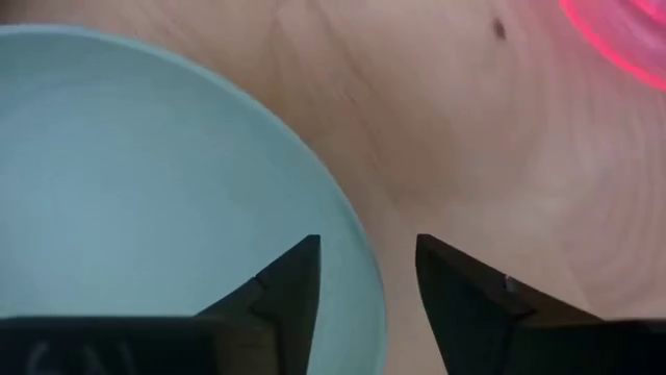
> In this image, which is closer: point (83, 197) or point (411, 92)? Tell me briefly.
Point (411, 92).
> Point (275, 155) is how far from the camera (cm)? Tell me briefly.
About 12.8cm from the camera.
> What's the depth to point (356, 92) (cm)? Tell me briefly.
Roughly 12.2cm from the viewpoint.
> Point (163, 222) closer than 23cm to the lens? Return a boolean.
True
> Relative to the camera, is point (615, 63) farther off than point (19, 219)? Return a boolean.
False
